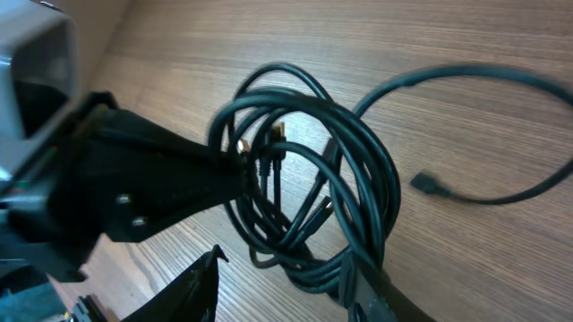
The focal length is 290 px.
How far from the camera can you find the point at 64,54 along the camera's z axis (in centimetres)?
12.2

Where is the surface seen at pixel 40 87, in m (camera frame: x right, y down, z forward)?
(-0.097, -0.029, 0.114)

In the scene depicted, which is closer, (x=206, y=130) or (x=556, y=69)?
(x=556, y=69)

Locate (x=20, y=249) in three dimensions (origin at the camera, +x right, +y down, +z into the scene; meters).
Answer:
(-0.118, 0.040, 0.128)

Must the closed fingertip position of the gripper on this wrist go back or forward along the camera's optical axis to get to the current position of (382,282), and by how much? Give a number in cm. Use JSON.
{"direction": "back", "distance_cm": 2.3}

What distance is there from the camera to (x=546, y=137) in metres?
0.269

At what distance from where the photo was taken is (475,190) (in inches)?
11.24

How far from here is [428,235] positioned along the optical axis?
11.60 inches

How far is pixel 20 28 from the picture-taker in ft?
0.339

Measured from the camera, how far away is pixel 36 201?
0.120 metres

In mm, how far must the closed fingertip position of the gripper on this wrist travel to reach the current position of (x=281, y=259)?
76

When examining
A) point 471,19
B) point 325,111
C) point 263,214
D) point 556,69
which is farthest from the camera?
point 471,19

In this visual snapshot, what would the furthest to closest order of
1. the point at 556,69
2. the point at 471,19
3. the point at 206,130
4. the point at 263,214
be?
the point at 206,130 → the point at 471,19 → the point at 556,69 → the point at 263,214

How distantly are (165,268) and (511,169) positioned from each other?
47.4cm

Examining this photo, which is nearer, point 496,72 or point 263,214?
point 263,214

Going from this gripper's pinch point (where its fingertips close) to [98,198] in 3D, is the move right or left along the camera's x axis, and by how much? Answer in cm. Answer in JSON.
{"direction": "left", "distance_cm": 9.2}

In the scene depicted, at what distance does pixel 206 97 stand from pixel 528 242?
480mm

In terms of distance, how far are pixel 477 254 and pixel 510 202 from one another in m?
0.058

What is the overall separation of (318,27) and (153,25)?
0.449 metres

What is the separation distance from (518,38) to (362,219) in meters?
0.321

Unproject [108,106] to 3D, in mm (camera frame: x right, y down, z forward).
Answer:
(-110, -34, 181)

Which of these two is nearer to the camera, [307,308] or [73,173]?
[73,173]

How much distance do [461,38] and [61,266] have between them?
0.415 metres

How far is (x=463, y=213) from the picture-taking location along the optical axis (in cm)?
28.5

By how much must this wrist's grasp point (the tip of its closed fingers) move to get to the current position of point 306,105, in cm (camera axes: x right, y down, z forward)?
(1.0, -5.8, 2.7)

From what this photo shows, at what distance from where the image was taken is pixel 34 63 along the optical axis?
0.108 metres

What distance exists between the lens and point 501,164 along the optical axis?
28.1cm
